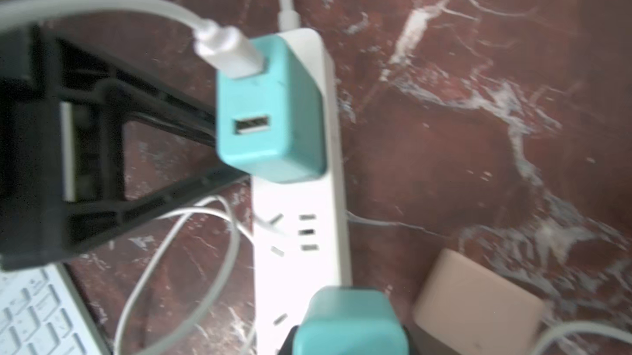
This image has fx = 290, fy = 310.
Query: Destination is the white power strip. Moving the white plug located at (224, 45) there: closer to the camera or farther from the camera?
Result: Farther
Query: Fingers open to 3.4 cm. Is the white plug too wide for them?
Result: No
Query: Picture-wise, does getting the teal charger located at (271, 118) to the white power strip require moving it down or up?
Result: Down
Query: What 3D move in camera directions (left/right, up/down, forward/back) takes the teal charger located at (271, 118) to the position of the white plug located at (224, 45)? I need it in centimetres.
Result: Left 1.0 cm, up 1.7 cm, back 1.0 cm
